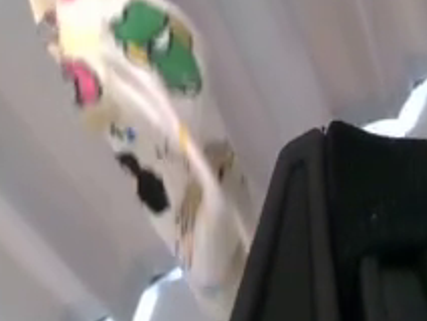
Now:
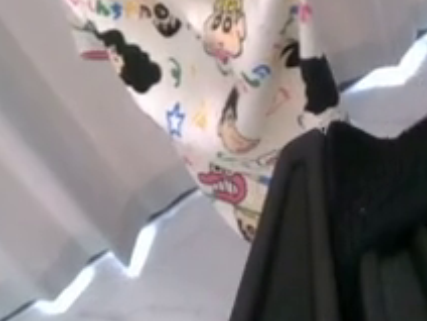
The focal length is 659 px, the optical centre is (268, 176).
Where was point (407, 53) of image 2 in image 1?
[405, 105]
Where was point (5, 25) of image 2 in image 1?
out of view
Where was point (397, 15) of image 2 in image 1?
[394, 68]
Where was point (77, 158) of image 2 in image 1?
[74, 226]
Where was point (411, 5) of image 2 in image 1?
[407, 58]
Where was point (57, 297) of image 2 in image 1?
out of view
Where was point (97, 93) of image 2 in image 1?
[94, 160]
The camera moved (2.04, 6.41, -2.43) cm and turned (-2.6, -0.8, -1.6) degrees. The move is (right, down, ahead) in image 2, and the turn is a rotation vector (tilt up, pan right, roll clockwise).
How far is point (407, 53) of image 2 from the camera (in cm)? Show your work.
Match in image 1: (405, 105)
Lens distortion: small
Corrected for the turn = (405, 105) rotated by (2.6, 0.8, 1.6) degrees = (418, 78)
Shift in y = 78 - 53 = 25 px
Pixels from centre = 78 - 176 = -98 px
Depth = (focal length * move down - pixels from centre * move ahead) / shift = (659 * 6.41 - (-98) * (-2.43)) / 25 = (4224.19 - 238.14) / 25 = 3986.05 / 25 = 159.4 cm
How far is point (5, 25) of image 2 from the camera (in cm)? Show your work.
Match in image 1: out of view, so can't triangulate
Depth: about 110.2 cm
